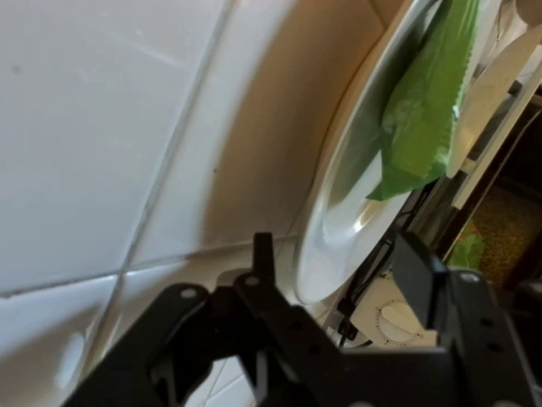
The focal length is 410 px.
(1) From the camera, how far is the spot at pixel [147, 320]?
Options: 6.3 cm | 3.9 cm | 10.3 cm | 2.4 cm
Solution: 10.3 cm
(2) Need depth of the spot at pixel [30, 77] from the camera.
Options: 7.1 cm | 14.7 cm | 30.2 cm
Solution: 7.1 cm
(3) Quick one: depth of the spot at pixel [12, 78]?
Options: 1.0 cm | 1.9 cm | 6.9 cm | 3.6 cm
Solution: 6.9 cm
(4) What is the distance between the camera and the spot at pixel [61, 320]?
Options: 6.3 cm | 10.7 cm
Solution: 10.7 cm
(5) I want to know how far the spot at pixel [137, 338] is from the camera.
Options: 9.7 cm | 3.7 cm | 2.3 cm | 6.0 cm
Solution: 9.7 cm
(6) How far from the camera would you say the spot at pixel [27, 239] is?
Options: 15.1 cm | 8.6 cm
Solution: 8.6 cm
